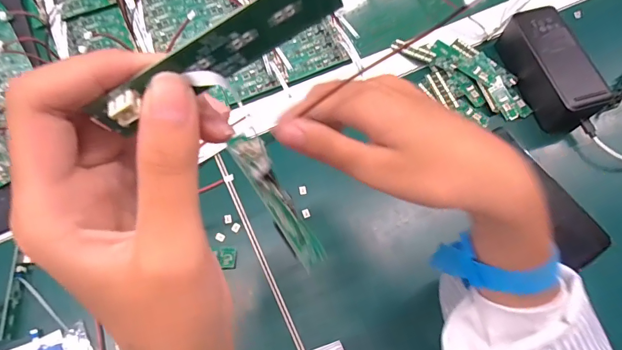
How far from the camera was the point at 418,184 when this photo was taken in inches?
7.65

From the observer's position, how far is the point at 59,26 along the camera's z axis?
1.348 ft

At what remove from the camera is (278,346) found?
385mm

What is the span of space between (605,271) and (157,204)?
1.667 feet

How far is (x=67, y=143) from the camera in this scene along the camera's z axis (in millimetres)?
122

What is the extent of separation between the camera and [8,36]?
1.521ft

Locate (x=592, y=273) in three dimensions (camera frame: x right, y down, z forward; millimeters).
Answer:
(322, 113, 455)

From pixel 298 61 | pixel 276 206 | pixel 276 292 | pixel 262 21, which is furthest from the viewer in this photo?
pixel 298 61

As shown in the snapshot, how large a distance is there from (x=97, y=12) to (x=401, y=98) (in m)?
0.47

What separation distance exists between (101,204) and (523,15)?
45.8 centimetres

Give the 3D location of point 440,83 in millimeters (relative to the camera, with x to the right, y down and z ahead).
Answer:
(145, -103, 448)

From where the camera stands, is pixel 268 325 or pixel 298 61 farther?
pixel 298 61

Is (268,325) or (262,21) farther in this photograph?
(268,325)

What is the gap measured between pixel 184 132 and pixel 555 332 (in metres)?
0.25

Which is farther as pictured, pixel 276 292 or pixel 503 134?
pixel 503 134

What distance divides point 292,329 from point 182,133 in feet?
0.94

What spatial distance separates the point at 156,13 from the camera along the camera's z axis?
49.3cm

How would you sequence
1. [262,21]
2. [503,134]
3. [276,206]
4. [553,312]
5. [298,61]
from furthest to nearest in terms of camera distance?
[298,61], [503,134], [553,312], [276,206], [262,21]

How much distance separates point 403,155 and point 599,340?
0.665ft

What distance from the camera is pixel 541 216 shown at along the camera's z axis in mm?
212

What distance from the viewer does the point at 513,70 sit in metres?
0.46

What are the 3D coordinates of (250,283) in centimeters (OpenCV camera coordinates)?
(-5.9, 10.5, 38.4)

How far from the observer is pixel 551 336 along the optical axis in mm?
240
